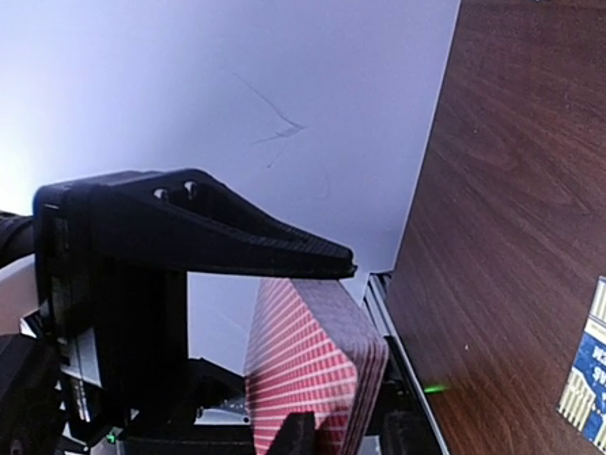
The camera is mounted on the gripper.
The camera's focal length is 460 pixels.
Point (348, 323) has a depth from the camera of 10.5 cm.
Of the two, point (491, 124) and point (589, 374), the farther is point (491, 124).
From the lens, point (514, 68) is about 34.2 cm away.
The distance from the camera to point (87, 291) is 13.5 cm.
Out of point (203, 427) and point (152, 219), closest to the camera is point (152, 219).
